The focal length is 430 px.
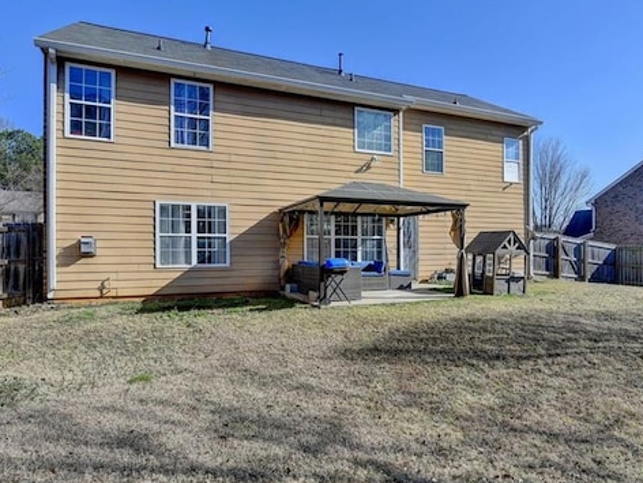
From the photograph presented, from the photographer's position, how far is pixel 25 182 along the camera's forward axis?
33.4 metres

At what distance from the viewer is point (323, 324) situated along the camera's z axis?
746cm

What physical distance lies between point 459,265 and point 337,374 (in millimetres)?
6012

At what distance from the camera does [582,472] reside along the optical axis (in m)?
2.98

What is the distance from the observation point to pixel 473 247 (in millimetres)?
11188

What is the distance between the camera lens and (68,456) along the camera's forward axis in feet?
10.6

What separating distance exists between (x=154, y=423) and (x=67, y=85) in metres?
8.07

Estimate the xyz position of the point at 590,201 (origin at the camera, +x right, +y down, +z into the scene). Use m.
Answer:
(14.89, -2.23, 23.48)

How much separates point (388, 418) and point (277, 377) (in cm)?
160

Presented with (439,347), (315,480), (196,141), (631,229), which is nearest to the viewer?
(315,480)

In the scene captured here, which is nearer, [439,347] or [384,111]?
[439,347]

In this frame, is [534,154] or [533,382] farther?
[534,154]

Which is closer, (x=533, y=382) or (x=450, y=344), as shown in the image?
(x=533, y=382)

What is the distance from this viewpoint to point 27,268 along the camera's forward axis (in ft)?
30.7

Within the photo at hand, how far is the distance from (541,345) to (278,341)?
373cm

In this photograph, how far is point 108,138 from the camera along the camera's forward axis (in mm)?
9478

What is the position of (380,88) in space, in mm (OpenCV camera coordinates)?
(1819, -4665, 13141)

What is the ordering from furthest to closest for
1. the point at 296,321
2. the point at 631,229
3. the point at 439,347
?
the point at 631,229 → the point at 296,321 → the point at 439,347

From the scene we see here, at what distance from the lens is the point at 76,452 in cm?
329

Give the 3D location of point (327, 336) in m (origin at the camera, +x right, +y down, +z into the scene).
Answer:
(0.10, 1.47, 6.73)

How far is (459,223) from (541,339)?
185 inches

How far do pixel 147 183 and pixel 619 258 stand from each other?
1663 cm

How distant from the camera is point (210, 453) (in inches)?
128
